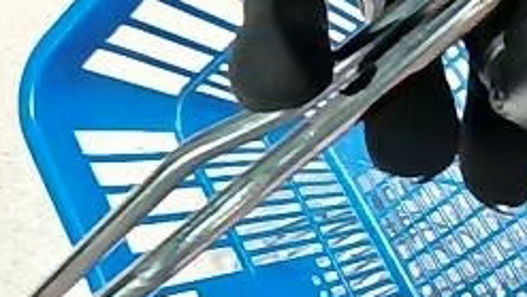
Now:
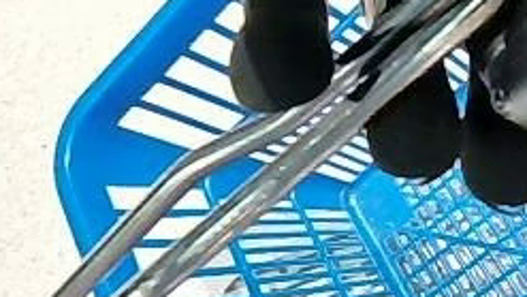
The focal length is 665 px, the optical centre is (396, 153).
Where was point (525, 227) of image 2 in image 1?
hidden
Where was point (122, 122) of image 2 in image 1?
moved
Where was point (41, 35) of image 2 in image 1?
out of view
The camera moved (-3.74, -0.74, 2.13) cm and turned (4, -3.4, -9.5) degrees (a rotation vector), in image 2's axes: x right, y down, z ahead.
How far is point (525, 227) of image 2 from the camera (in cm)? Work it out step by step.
In image 1: hidden, so can't triangulate
Depth by eye ≈ 41.7 cm
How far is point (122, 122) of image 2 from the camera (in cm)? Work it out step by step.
In image 1: it moved, so can't triangulate
Depth by eye ≈ 30.6 cm
